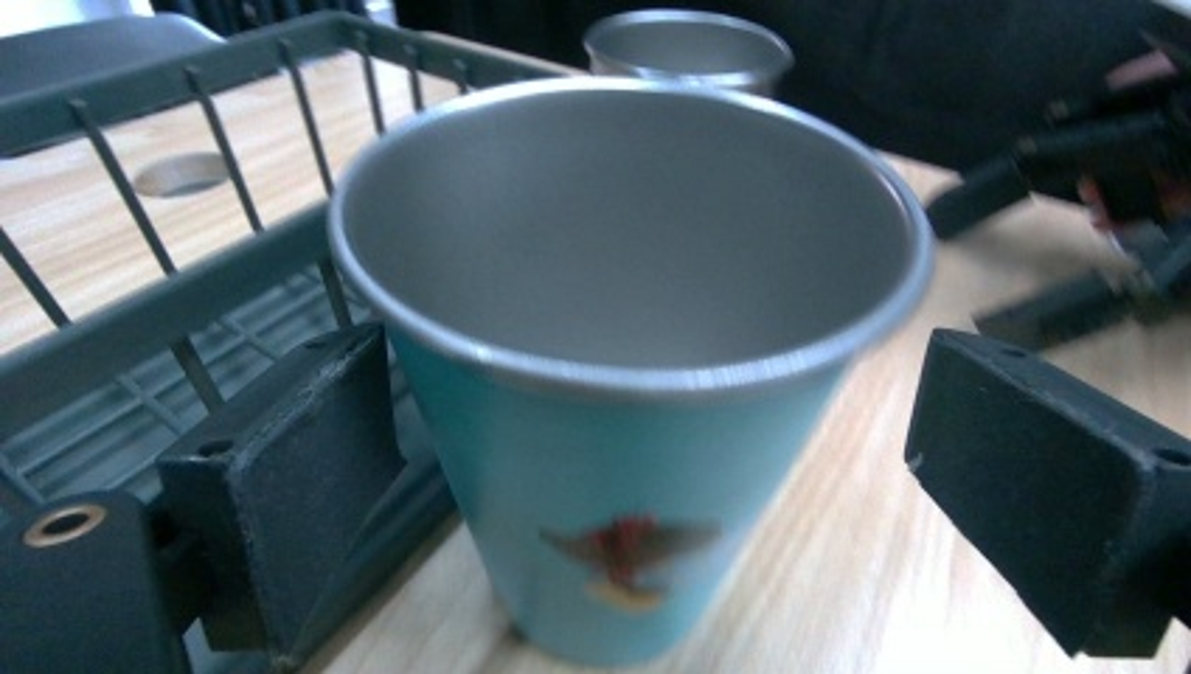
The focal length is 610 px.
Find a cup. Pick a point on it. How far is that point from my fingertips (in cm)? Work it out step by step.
Where the fingertips would meet: at (647, 378), depth ≈ 11.4 cm
Cup: at (672, 46), depth ≈ 25.9 cm
Ahead = object depth - fingertip depth = 25.9 - 11.4 = 14.5 cm
Right of the fingertips ≈ 2.3 cm
Down from the fingertips ≈ -13.2 cm
Distance = √(ahead² + right² + down²) = √(14.5² + 2.3² + (-13.2)²) = 19.7 cm
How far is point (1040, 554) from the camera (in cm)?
7.1
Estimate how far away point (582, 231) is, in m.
0.134
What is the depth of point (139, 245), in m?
0.269
